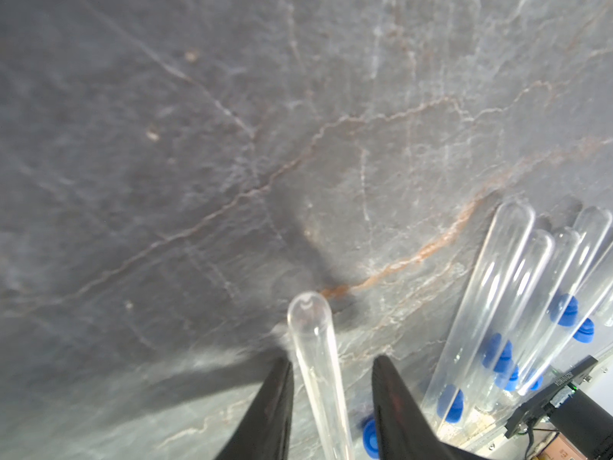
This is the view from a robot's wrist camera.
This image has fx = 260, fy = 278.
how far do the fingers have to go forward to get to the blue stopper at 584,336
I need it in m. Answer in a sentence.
Measured along the approach axis, the fingertips are short of the blue stopper at 584,336 by 0.111 m.
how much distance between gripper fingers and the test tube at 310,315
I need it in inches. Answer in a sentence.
The separation between the fingertips and the test tube at 310,315 measures 1.0 in.
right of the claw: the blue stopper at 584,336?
yep
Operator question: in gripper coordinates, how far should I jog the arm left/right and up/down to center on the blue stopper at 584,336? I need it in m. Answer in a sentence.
The sideways and vertical offset from the gripper's axis to the blue stopper at 584,336 is 0.242 m to the right and 0.109 m down.
